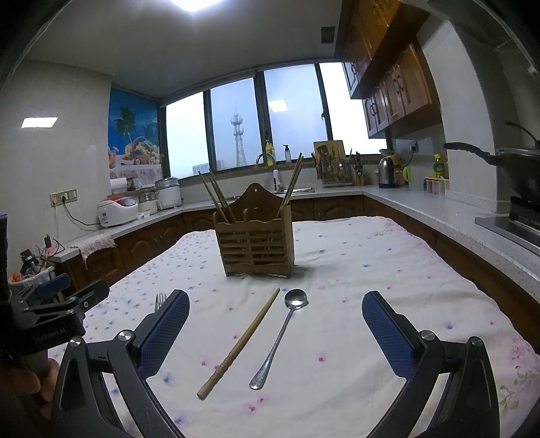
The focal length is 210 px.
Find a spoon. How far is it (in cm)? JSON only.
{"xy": [295, 298], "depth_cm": 30.4}
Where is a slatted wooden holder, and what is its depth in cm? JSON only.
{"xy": [257, 244], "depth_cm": 39.9}
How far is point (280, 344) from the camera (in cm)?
22.5
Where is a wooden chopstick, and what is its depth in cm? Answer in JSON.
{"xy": [242, 341], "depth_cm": 23.5}
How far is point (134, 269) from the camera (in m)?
1.074
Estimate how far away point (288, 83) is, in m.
1.880
